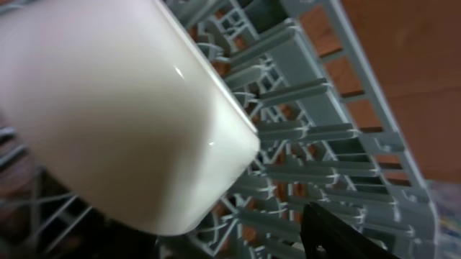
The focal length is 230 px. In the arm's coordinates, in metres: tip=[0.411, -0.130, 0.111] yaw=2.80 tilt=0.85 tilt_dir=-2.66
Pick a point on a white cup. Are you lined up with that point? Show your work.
White cup: at (108, 108)
Spot straight below the gripper: (212, 209)
Error right in the picture ≈ -0.048 m
Error up in the picture ≈ 0.035 m
Picture right, in the arm's axes = (cos(yaw), sin(yaw)) = (cos(2.80), sin(2.80)) = (-0.942, 0.335)
Picture up, in the arm's axes = (-sin(yaw), cos(yaw)) = (-0.335, -0.942)
Move = error right × picture right + error up × picture up = -0.048 × (-0.942, 0.335) + 0.035 × (-0.335, -0.942) = (0.033, -0.049) m
New position = tip + move = (0.411, -0.130) + (0.033, -0.049) = (0.444, -0.179) m
Length of the move = √(0.033² + (-0.049)²) = 0.059 m
Lined up (within 0.02 m)? 0.059 ≥ 0.02, so no
